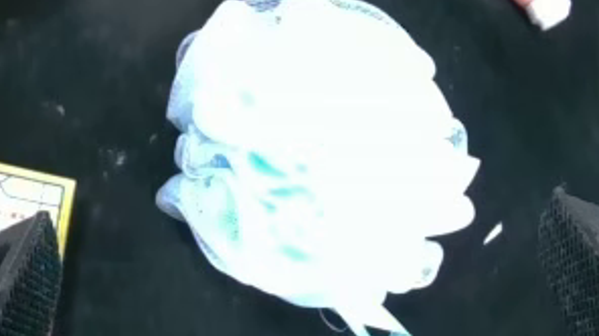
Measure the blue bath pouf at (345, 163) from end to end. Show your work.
Real size ≈ 14.9 cm
Opposite edges: (174, 80), (471, 224)
Size in the image = √((471 − 174)² + (224 − 80)²) = 330 px
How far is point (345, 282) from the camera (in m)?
0.279
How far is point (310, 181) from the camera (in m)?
0.256
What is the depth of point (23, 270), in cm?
10.0
